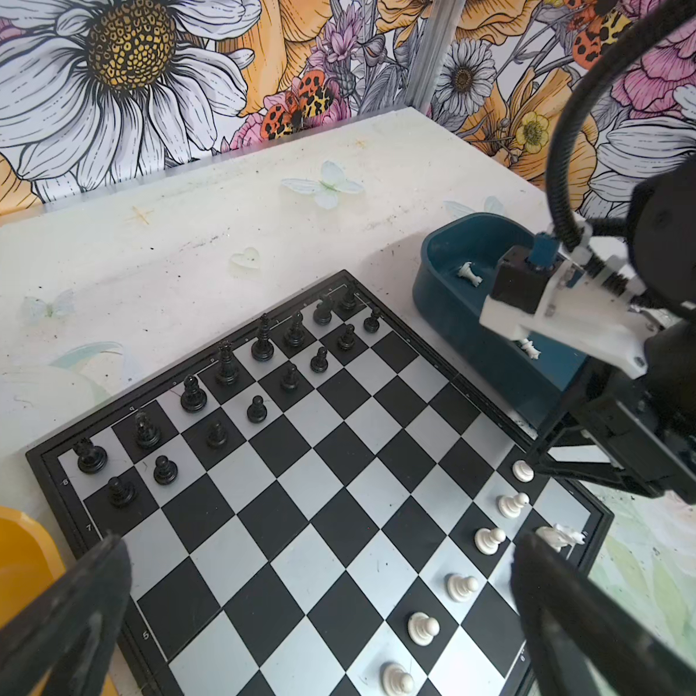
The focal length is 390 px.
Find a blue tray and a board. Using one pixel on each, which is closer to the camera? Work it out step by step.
Blue tray: at (479, 236), depth ≈ 48.6 cm
Board: at (308, 530), depth ≈ 27.4 cm
Comparison: 27.4 < 48.6
Closer to the camera: board
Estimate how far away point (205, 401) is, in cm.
31.3
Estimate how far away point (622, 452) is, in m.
0.214
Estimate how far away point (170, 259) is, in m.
0.432
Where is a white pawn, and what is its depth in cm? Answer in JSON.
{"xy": [420, 624], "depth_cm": 24.6}
